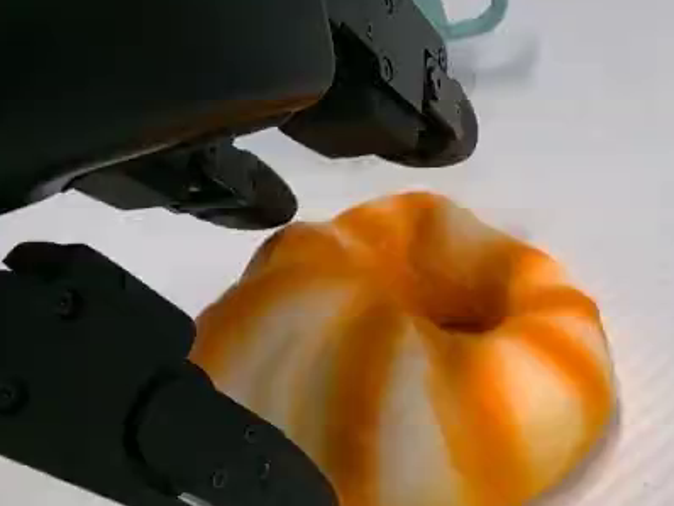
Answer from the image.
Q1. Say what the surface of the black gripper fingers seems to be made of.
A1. Black plastic or metal

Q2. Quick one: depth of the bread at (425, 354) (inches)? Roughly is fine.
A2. approx. 6 inches

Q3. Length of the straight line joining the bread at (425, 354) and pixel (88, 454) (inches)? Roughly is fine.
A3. approx. 3 inches

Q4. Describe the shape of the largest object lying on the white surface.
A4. It is a rounded, puffy dome with ridges running out from a dimple in its top.

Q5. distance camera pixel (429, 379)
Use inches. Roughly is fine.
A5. approx. 6 inches

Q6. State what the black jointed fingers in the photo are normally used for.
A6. They are normally used for gripping and picking up objects.

